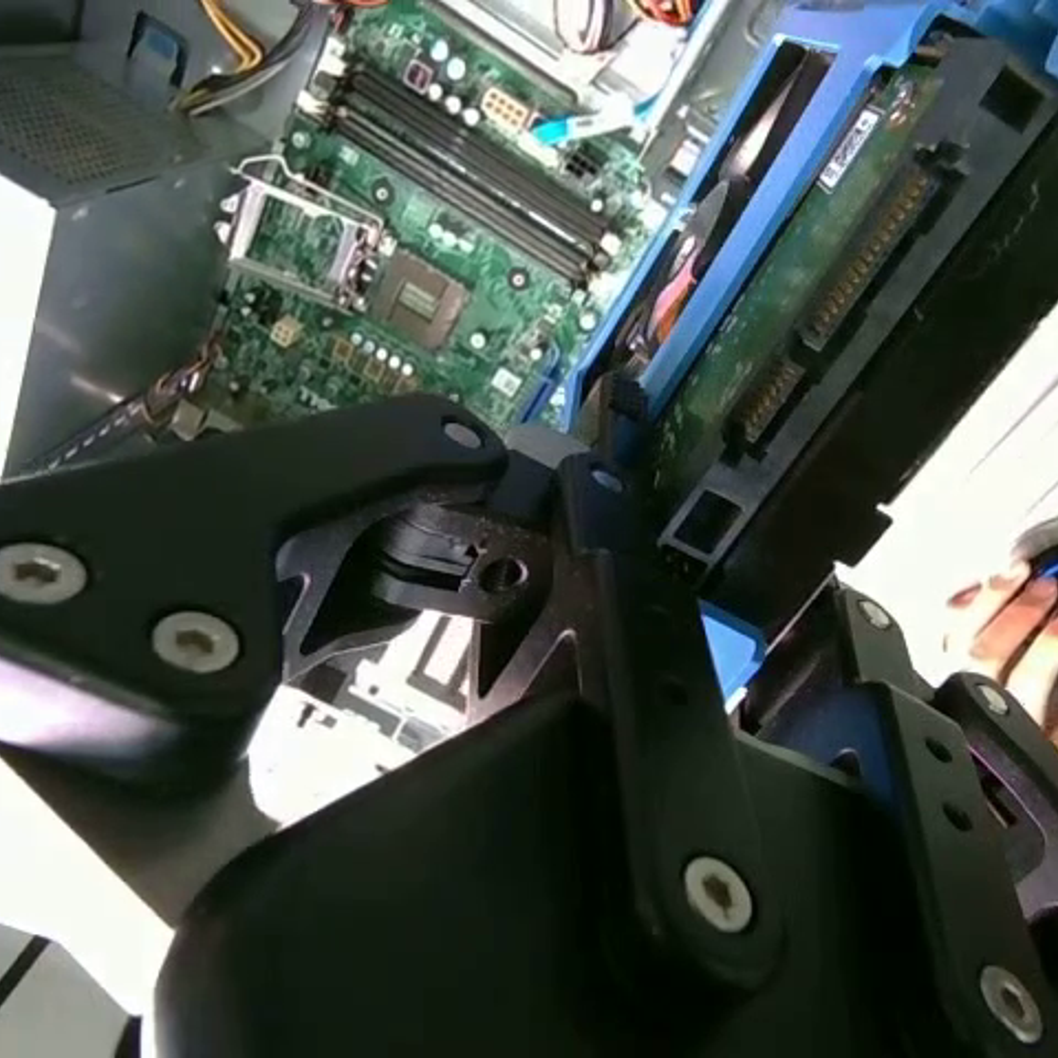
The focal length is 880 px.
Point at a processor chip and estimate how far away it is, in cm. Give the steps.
Position in the image: (417, 298)
Opposite edges: (383, 280), (455, 322)
Size in the image = √((455 - 383)² + (322 - 280)²) = 83 px
Actual size ≈ 4.1 cm
Distance = focal length · actual size / size in the image = 880 · 4.1 / 83 = 43.5 cm
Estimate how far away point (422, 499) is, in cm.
10.2
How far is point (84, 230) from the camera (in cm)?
31.2
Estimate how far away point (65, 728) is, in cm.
6.3
